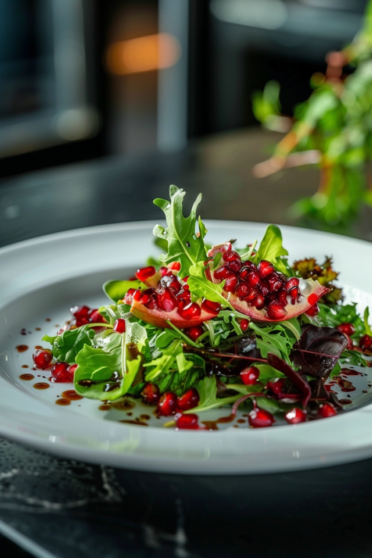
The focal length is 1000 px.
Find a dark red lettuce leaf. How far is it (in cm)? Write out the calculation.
Position in the image: (318, 351)
Edge pixels: (300, 368), (339, 331)
Size in the image = √((339 - 300)² + (368 - 331)²) = 54 px
Real size ≈ 3.2 cm
Distance from the camera = focal length × real size / size in the image = 1000 × 3.2 / 54 = 59.3 cm
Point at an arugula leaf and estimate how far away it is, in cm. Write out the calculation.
Position in the image: (181, 232)
Edge pixels: (171, 185), (189, 273)
Size in the image = √((189 - 171)² + (273 - 185)²) = 90 px
Real size ≈ 5.4 cm
Distance from the camera = focal length × real size / size in the image = 1000 × 5.4 / 90 = 60.0 cm
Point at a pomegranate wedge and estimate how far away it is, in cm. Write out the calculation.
Position in the image: (265, 290)
Edge pixels: (210, 272), (316, 305)
Size in the image = √((316 - 210)² + (305 - 272)²) = 111 px
Real size ≈ 6.6 cm
Distance from the camera = focal length × real size / size in the image = 1000 × 6.6 / 111 = 59.5 cm
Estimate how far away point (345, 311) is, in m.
0.672
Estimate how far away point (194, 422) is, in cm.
53.3
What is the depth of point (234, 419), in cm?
54.6
